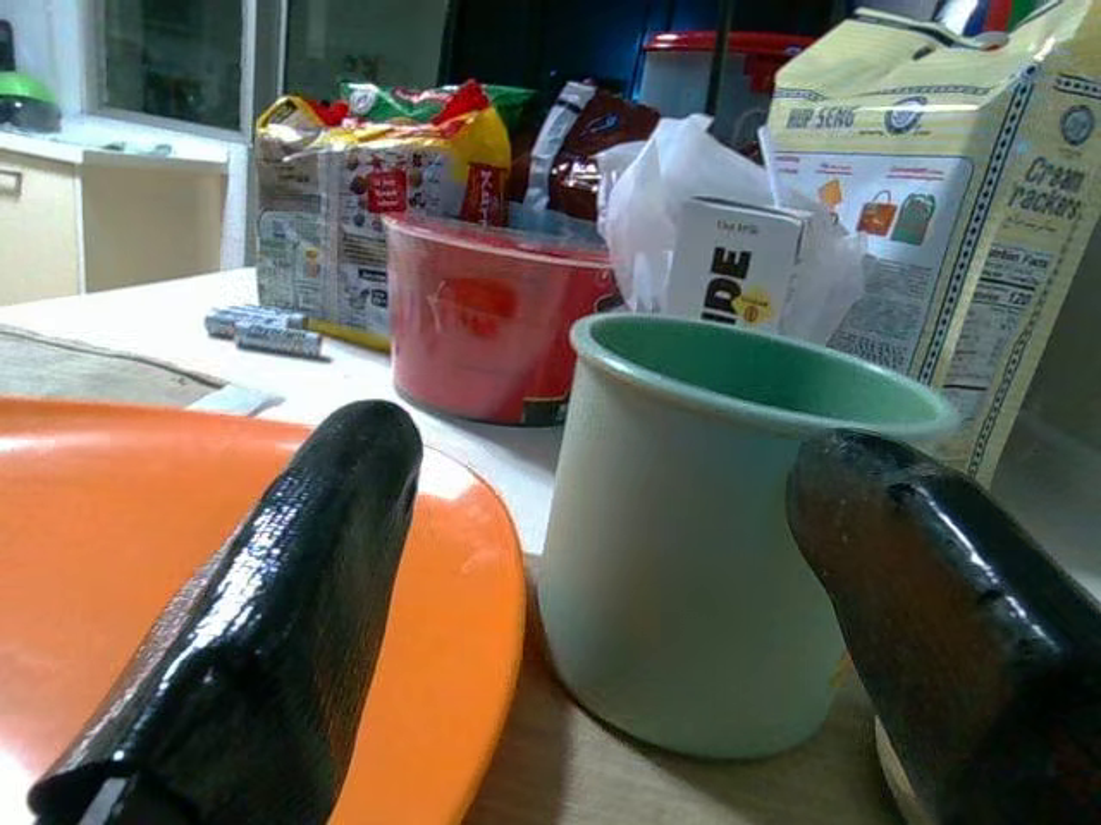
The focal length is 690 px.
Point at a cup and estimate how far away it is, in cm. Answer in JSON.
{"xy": [714, 518], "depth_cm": 12.9}
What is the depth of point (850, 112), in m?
0.316
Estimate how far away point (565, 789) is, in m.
0.134
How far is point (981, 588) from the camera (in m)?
0.063
